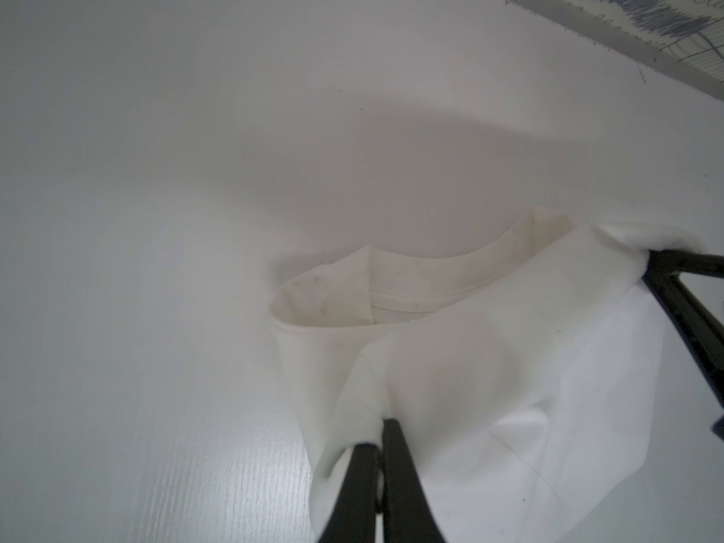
- measured depth of the surface at <449, 99>: 20.6cm
- distance from camera to the black wedge at <650, 268>: 17.5cm
- nearer of the surface at <492, 127> and the surface at <293, 155>: the surface at <293, 155>
- the surface at <130, 359> z distance from camera: 17.1cm
- the black wedge at <650, 268> ↔ the collar at <375, 287> distance: 16.9cm
